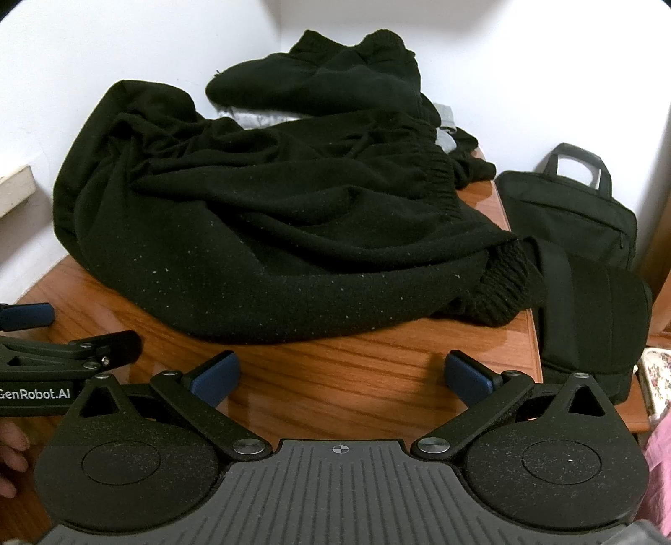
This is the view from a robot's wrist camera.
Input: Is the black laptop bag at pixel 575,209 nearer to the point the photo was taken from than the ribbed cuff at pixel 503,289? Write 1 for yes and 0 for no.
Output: 0
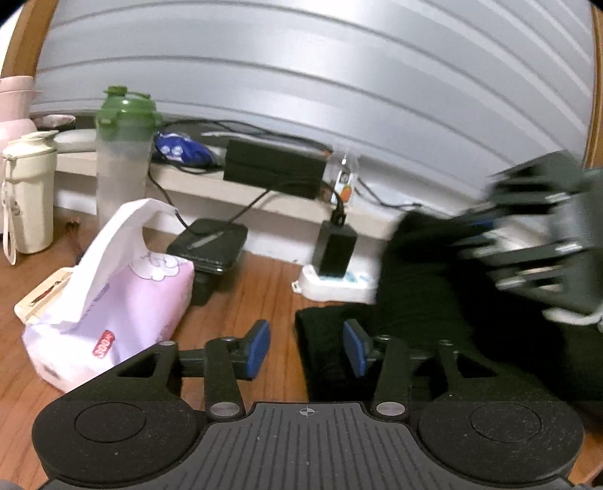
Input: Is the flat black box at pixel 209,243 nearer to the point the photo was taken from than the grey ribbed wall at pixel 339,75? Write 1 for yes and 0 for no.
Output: 1
